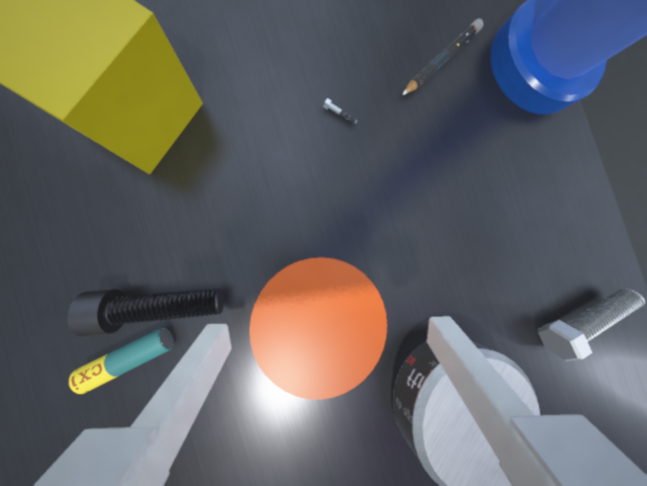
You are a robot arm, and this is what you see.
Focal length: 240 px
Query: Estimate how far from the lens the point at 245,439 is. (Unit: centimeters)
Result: 15.5 centimeters
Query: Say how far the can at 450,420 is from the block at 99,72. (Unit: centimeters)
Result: 24.4 centimeters
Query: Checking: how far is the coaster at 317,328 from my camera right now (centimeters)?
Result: 16.3 centimeters
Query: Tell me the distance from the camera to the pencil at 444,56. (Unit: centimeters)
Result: 18.8 centimeters
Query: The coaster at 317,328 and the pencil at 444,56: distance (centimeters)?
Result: 22.8 centimeters
